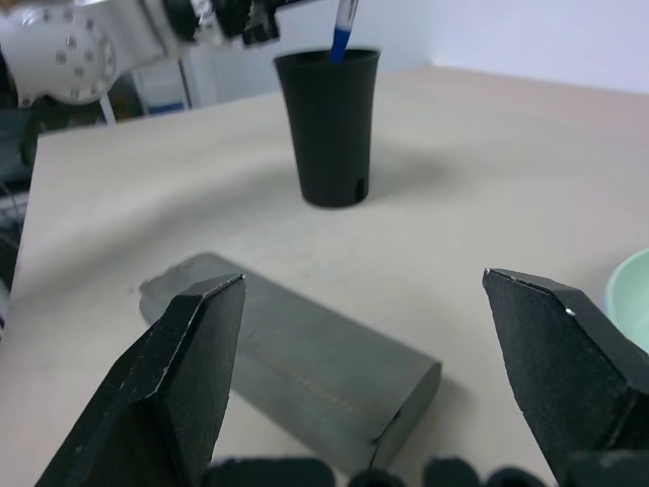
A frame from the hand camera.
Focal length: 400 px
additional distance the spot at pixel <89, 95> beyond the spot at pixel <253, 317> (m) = 0.06
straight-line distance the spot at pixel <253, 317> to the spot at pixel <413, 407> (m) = 0.08
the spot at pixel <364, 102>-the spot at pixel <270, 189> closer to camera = spot at pixel <364, 102>
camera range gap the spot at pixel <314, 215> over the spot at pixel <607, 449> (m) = 0.27
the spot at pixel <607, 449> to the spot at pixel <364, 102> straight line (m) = 0.26
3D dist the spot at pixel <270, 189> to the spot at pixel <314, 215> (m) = 0.07
